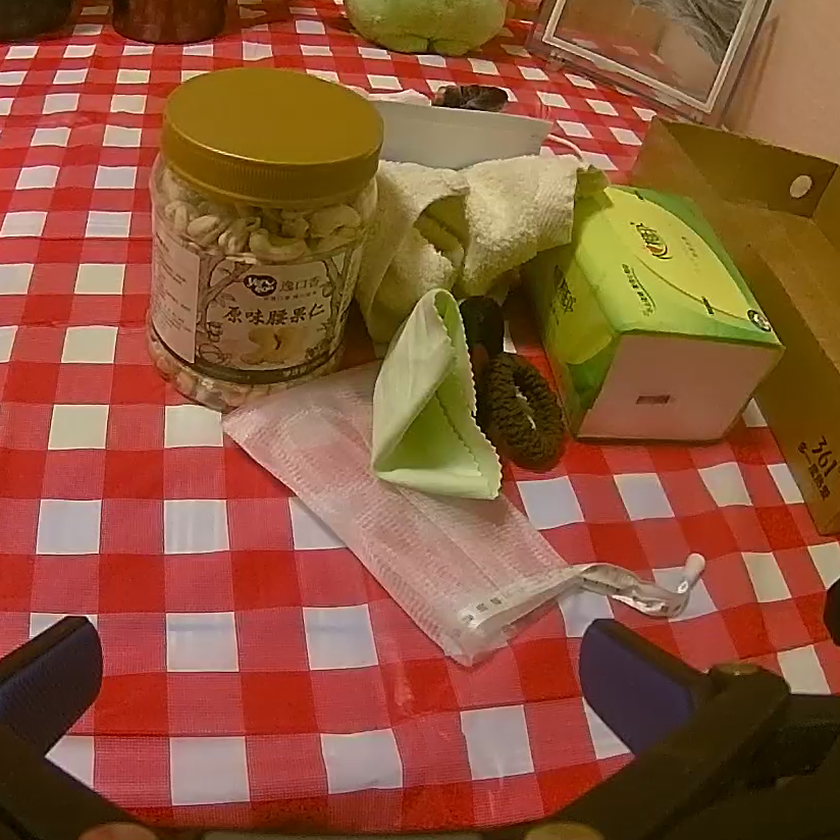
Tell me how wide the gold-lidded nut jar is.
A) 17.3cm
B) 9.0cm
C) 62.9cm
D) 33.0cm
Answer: B)
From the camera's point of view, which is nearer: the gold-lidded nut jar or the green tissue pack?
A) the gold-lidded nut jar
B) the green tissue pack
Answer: A)
